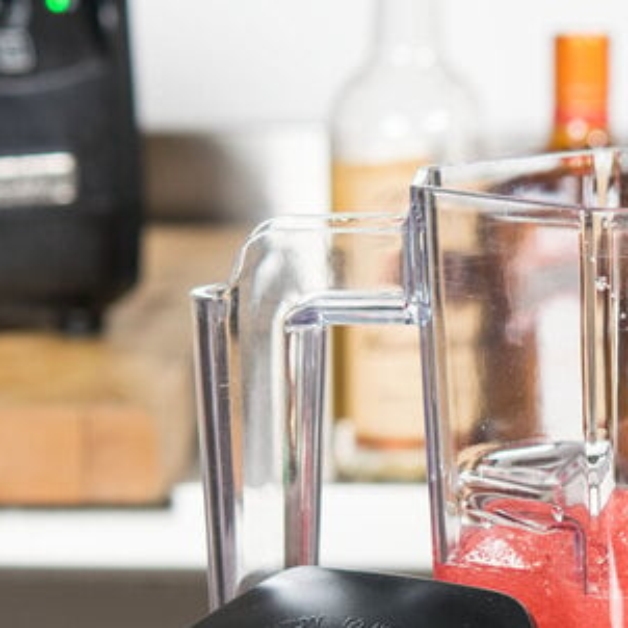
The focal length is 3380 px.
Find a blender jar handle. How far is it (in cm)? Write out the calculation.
Position in the image: (283, 379)
Endpoints: (217, 604), (333, 217)
Apparent size = √((333 - 217)² + (604 - 217)²) = 404 px
Physical size ≈ 11.2 cm
Distance = focal length × physical size / apparent size = 3380 × 11.2 / 404 = 93.7 cm
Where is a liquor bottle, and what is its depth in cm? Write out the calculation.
Position in the image: (581, 92)
Endpoints: (577, 148), (585, 34)
Apparent size = √((585 - 577)² + (148 - 34)²) = 114 px
Physical size ≈ 5.5 cm
Distance = focal length × physical size / apparent size = 3380 × 5.5 / 114 = 163.1 cm
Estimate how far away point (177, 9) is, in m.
2.072
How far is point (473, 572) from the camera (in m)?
0.903
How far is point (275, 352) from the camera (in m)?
0.935
